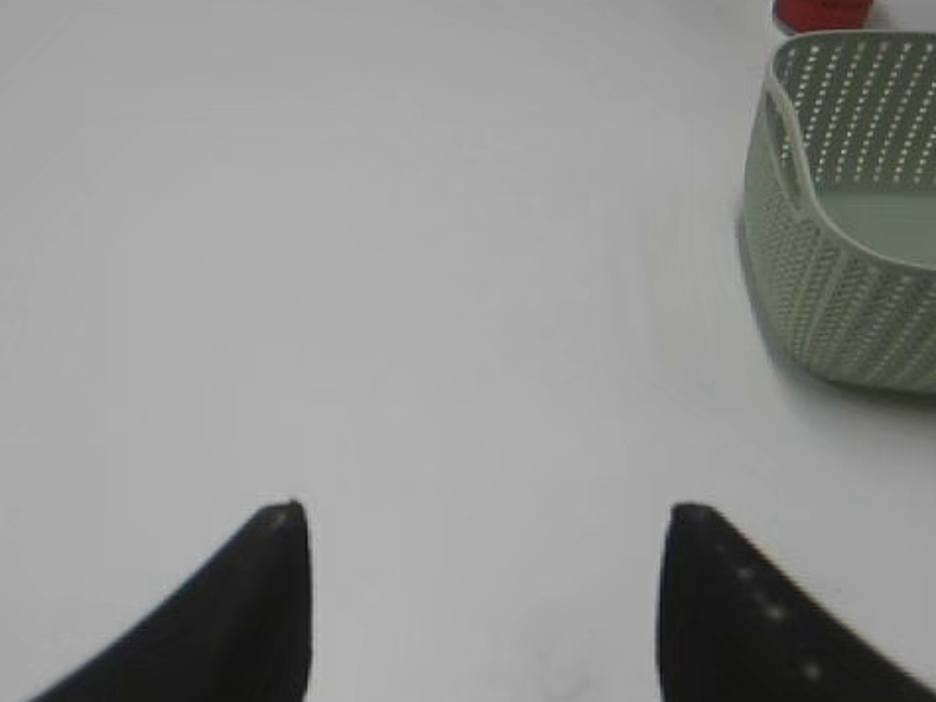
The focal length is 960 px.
How far in front of the tool tip does the basket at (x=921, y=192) sit along the tool axis, ignoring sideways offset (inches)?
About 14.7 inches.
Is the basket on the left or right of the gripper as seen in the photo?
Hmm, right.
